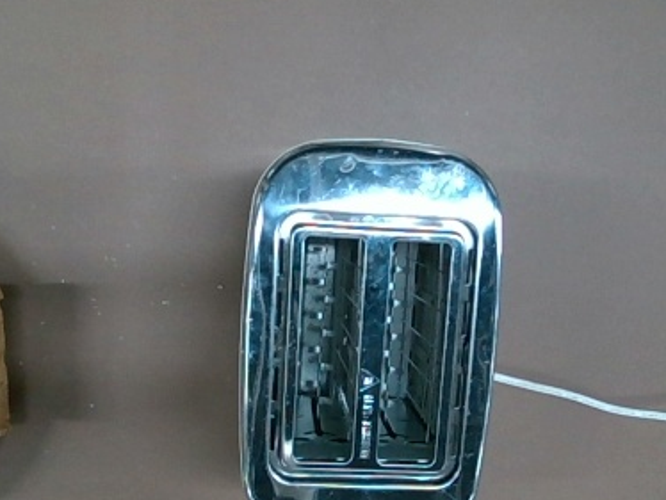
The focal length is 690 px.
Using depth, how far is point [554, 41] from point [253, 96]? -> Just about 10.0 inches.
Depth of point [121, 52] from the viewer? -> Its depth is about 22.2 inches.
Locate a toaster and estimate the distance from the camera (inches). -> [373, 347], 16.5 inches
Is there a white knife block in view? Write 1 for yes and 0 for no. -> 0
